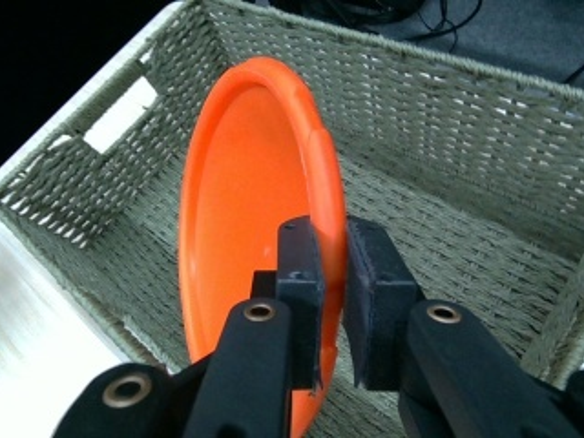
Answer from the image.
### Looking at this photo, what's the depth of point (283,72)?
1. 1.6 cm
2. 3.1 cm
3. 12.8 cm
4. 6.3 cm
3

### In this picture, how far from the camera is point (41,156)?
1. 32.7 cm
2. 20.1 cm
1

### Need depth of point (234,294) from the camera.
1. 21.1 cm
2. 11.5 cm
1

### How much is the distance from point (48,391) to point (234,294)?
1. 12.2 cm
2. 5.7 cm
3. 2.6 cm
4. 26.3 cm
4

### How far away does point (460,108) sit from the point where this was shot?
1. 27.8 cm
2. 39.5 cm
1

